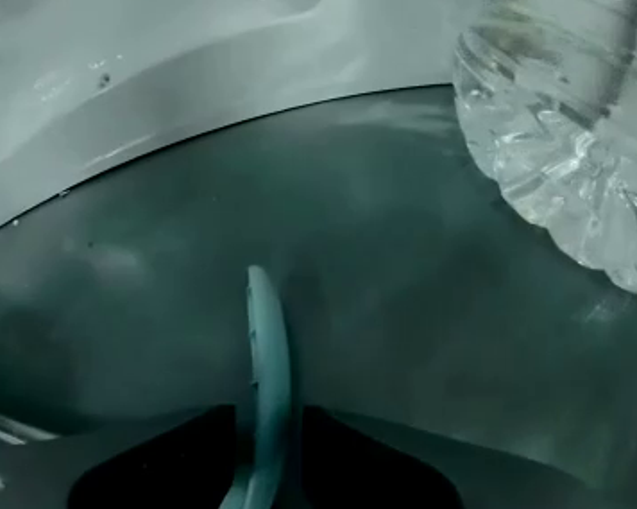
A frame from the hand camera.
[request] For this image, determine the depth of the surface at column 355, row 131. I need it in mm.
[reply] 224mm
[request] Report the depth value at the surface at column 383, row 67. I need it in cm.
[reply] 23cm
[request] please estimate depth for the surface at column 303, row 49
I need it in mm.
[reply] 212mm
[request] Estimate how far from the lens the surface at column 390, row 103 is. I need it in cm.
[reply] 24cm
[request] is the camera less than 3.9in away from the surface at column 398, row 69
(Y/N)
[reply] N
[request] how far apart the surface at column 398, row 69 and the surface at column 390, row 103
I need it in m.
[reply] 0.04m
